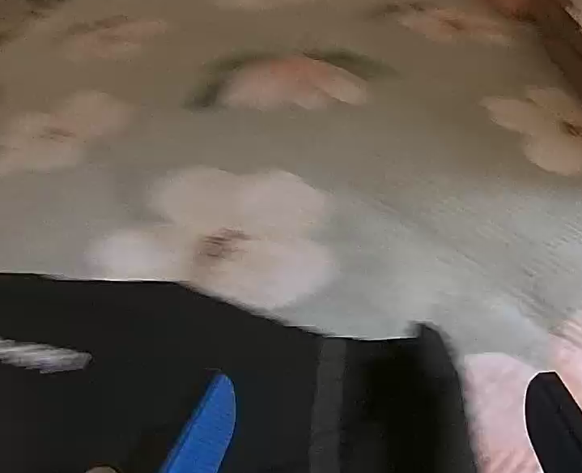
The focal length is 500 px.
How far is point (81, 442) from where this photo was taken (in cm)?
23.9

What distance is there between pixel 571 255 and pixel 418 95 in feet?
0.975

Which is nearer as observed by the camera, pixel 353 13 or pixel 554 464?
pixel 554 464

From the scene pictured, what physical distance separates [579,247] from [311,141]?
11.21 inches

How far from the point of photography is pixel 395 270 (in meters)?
0.356

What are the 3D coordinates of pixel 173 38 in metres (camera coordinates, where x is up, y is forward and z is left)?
(0.336, 0.797, 0.213)

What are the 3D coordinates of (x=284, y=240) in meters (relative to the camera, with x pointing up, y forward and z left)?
(-0.003, 0.393, 0.005)

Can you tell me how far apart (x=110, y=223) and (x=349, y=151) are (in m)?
0.242

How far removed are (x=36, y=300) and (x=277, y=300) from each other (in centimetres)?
17.9

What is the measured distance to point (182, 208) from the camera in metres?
0.439

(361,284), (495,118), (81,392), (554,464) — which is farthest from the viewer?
(495,118)

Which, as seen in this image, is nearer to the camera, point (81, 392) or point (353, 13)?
point (81, 392)

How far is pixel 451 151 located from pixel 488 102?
0.454 feet

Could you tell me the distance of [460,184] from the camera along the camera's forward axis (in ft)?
1.465

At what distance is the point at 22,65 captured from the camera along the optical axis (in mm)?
822

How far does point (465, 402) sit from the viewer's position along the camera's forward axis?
25.8 cm

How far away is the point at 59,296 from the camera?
332 mm

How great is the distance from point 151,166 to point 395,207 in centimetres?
25.1

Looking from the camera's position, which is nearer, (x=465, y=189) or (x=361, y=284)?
(x=361, y=284)

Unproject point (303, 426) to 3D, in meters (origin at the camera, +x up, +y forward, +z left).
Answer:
(-0.100, 0.250, -0.004)

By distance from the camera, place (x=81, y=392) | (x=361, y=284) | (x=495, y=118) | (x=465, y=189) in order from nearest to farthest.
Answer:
1. (x=81, y=392)
2. (x=361, y=284)
3. (x=465, y=189)
4. (x=495, y=118)

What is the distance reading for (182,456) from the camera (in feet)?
0.273

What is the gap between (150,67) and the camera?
706mm
